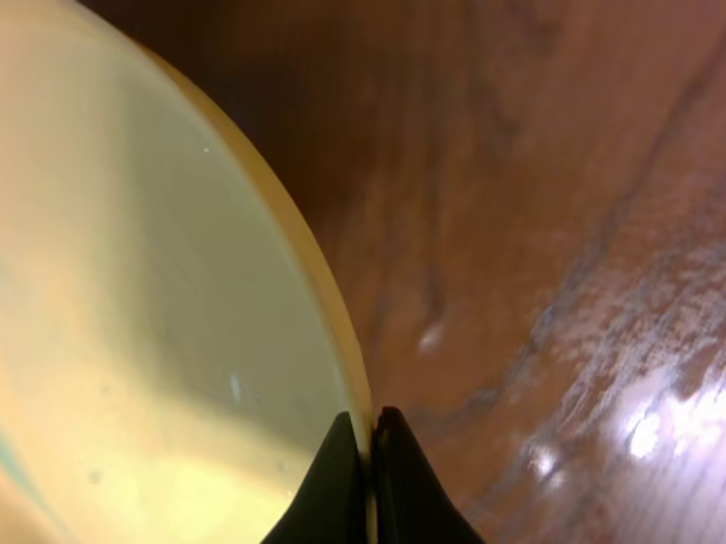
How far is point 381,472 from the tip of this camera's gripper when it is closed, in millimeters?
24

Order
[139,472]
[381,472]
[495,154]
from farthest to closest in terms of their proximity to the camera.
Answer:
[495,154] → [139,472] → [381,472]

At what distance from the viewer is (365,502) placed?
2.98 inches

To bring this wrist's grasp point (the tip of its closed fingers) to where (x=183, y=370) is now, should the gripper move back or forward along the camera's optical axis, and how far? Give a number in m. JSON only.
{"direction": "forward", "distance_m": 0.034}

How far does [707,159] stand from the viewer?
16.7 cm

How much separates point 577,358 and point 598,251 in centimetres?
4.2

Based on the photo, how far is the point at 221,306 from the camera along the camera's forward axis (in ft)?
0.39

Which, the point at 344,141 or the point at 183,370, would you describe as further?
the point at 344,141

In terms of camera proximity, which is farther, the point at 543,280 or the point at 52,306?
the point at 543,280

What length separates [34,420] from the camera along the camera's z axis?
152mm

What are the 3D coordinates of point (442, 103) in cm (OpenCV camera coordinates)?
(3.0, -6.4, 18.6)

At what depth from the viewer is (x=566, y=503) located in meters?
0.20

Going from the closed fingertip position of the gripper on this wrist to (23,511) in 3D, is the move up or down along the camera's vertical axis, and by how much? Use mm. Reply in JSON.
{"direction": "down", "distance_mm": 46}

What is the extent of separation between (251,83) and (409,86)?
2.61 inches

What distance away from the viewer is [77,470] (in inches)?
5.98

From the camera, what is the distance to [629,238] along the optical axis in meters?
0.18

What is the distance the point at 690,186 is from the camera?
0.558ft

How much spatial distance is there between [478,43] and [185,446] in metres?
0.17

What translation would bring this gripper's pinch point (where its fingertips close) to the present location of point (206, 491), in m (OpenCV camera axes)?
(-0.043, 0.028, 0.044)

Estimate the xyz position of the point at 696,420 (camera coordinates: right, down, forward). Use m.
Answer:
(0.124, 0.055, 0.183)

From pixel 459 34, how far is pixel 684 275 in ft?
0.39

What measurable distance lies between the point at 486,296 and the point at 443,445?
0.07 meters

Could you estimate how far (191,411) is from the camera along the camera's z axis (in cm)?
13.2

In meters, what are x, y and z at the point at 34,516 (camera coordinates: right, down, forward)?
(-0.110, 0.082, 0.162)

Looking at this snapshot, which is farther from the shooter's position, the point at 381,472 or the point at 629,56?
the point at 629,56

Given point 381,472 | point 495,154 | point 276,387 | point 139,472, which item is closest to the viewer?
point 381,472

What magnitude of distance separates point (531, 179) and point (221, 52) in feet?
0.45
